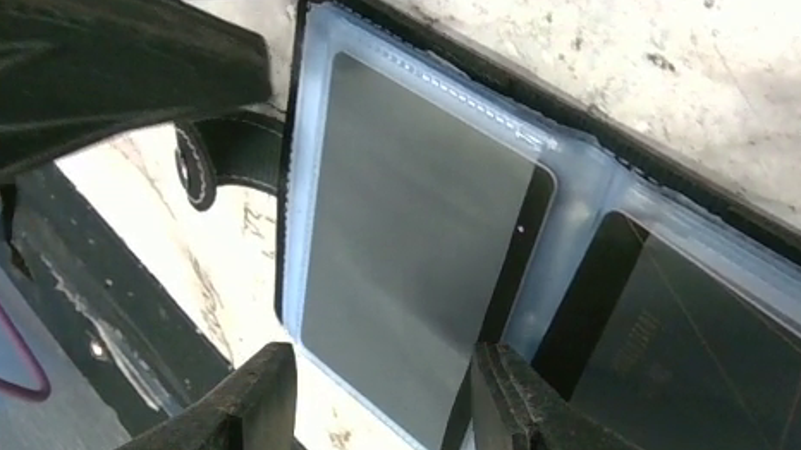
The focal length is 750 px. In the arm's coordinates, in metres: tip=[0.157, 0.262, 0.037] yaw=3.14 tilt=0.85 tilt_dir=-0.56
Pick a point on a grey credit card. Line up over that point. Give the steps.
Grey credit card: at (416, 225)
Going straight down, the gripper lands at: (439, 325)
Error right in the picture ≈ -0.005 m
Error up in the picture ≈ 0.021 m
Picture right, in the arm's axes = (cos(yaw), sin(yaw)) = (cos(3.14), sin(3.14)) = (-1.000, 0.002)
Picture up, in the arm's axes = (-sin(yaw), cos(yaw)) = (-0.002, -1.000)
Move = error right × picture right + error up × picture up = -0.005 × (-1.000, 0.002) + 0.021 × (-0.002, -1.000) = (0.005, -0.021) m
Target = tip + move = (0.157, 0.262) + (0.005, -0.021) = (0.162, 0.241) m
Length of the move = √(0.005² + (-0.021)²) = 0.022 m
Lined up before moving (within 0.02 m)? 0.022 ≥ 0.02, so no
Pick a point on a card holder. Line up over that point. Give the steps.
Card holder: at (580, 174)
Going straight down, the gripper lands at: (439, 325)
Error right in the picture ≈ 0.031 m
Error up in the picture ≈ 0.041 m
Picture right, in the arm's axes = (cos(yaw), sin(yaw)) = (cos(3.14), sin(3.14)) = (-1.000, 0.002)
Picture up, in the arm's axes = (-sin(yaw), cos(yaw)) = (-0.002, -1.000)
Move = error right × picture right + error up × picture up = 0.031 × (-1.000, 0.002) + 0.041 × (-0.002, -1.000) = (-0.031, -0.041) m
Target = tip + move = (0.157, 0.262) + (-0.031, -0.041) = (0.126, 0.221) m
Length of the move = √((-0.031)² + (-0.041)²) = 0.051 m
Lined up before moving (within 0.02 m)? 0.051 ≥ 0.02, so no
